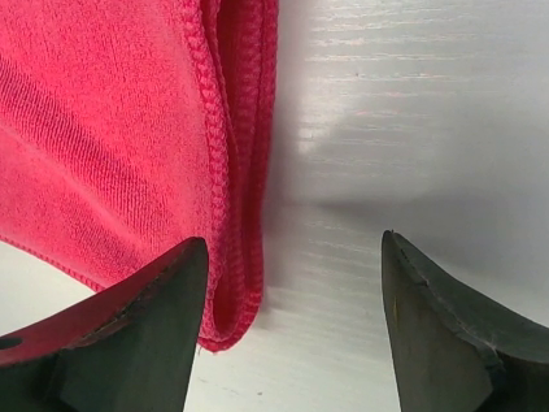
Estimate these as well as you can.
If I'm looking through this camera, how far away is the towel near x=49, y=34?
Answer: It's 166 millimeters away.
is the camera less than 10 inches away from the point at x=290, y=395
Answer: yes
